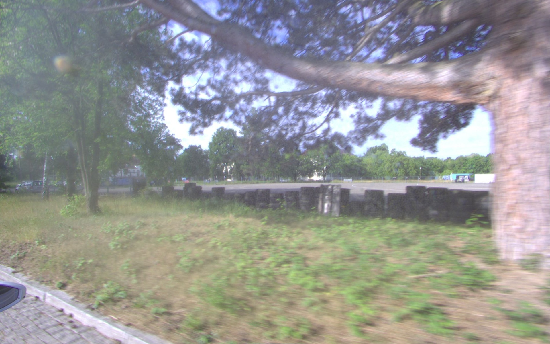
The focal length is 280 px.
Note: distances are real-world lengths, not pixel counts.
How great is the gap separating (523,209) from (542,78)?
1.40m

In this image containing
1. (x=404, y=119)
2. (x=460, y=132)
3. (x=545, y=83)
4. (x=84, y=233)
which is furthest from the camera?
(x=460, y=132)

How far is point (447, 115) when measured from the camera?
885 cm

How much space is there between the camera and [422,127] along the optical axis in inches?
427

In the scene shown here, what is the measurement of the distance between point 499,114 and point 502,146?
0.38 meters

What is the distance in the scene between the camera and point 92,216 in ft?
29.0

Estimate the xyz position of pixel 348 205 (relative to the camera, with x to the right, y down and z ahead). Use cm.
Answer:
(234, 88, 900)

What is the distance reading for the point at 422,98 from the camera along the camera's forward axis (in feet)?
14.5

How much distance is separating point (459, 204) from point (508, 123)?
19.8 ft

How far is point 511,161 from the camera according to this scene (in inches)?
132

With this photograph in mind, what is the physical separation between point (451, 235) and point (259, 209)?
7.19 meters

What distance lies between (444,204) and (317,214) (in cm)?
394

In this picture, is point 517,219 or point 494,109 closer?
point 517,219

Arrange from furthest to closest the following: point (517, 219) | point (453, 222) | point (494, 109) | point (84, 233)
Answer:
point (453, 222) > point (84, 233) > point (494, 109) > point (517, 219)

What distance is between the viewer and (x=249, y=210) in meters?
10.9

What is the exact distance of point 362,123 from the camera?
31.5 feet

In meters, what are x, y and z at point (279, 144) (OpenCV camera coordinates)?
(0.13, -1.03, 9.23)

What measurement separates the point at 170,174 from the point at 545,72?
14519 mm

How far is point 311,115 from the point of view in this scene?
1019cm

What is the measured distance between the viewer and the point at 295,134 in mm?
9792

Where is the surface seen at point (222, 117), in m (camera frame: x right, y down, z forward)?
(-2.01, -2.17, 10.71)

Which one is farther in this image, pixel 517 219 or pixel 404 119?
pixel 404 119

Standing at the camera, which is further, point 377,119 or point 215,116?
point 215,116
